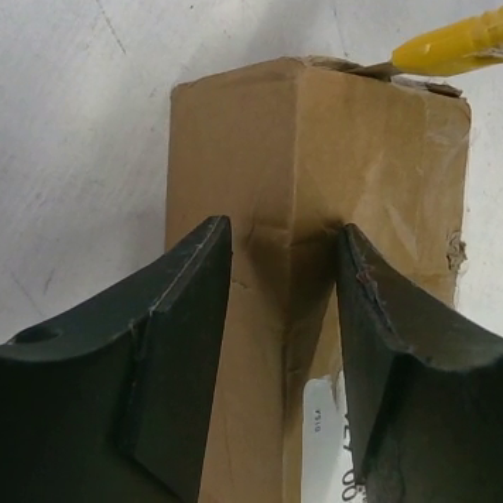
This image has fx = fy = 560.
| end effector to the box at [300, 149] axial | 0.7 centimeters. |
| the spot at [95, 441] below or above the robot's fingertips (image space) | Below. |
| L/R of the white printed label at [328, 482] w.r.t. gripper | Right. |
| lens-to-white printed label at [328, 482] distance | 14.6 centimeters. |
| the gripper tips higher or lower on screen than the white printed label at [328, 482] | Higher. |
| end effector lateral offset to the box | Right 0.5 centimeters. |
